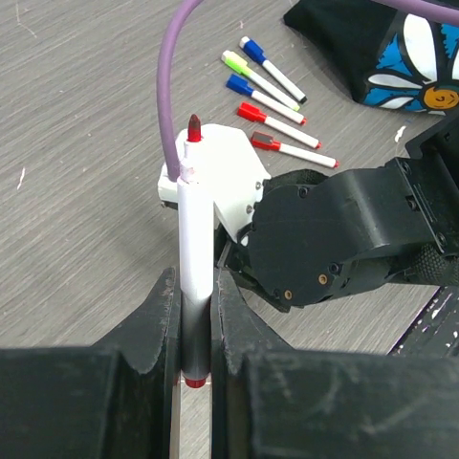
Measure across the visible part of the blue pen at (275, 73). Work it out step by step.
Physical size: about 11.1 cm
Edges: (241, 39), (304, 102)
Size in the image = sqrt((304 - 241)^2 + (102 - 39)^2) = 89 px
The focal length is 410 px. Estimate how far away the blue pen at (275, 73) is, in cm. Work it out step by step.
Depth = focal length * physical size / size in the image = 410 * 11.1 / 89 = 51.1 cm
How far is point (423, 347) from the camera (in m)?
0.419
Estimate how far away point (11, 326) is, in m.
0.357
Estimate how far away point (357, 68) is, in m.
0.493
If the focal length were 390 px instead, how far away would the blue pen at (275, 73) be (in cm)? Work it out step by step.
Depth = focal length * physical size / size in the image = 390 * 11.1 / 89 = 48.6 cm
